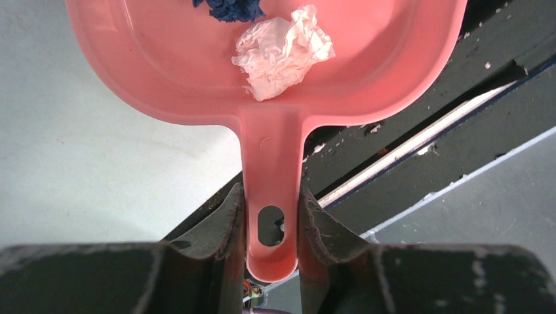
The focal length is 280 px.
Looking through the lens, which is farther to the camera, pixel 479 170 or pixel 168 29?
pixel 479 170

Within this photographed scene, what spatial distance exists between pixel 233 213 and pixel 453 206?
0.840ft

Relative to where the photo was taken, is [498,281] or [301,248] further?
[301,248]

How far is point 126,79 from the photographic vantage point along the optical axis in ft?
0.369

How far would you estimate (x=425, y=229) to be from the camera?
0.970 ft

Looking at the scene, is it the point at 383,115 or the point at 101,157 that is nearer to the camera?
the point at 383,115

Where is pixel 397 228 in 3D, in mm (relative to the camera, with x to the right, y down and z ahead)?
(123, 73, 291)

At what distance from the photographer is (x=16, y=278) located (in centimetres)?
3.2

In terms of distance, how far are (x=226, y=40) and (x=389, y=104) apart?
7.9 cm

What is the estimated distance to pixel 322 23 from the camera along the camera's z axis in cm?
13.0

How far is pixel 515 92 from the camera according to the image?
7.84 inches

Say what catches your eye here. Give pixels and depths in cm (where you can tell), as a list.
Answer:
- dark blue wad [230,8]
- white wad [282,49]: 11.9 cm
- salmon-pink dustpan [164,66]: 13.1 cm

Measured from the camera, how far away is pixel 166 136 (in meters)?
0.214

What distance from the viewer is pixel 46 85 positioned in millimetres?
184

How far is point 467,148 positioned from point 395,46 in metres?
0.148

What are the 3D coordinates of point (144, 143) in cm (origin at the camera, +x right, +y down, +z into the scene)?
(-10.4, -1.1, 21.6)

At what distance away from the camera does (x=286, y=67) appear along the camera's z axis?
0.409 feet

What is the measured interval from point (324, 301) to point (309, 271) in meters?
0.019
